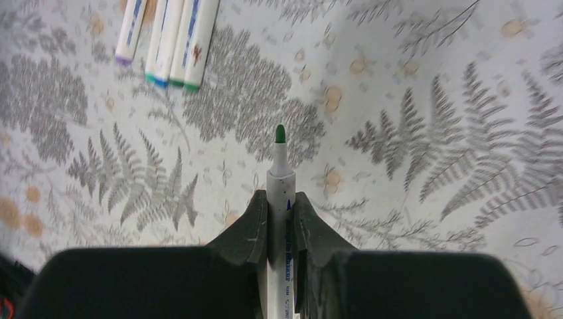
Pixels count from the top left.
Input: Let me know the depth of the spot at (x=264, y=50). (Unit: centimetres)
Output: around 21.0 cm
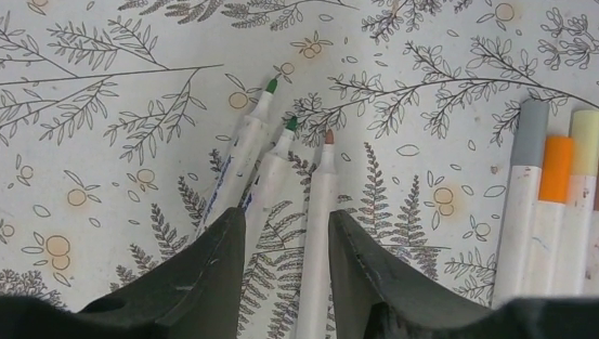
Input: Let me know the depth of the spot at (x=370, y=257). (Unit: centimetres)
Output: around 10.2 cm
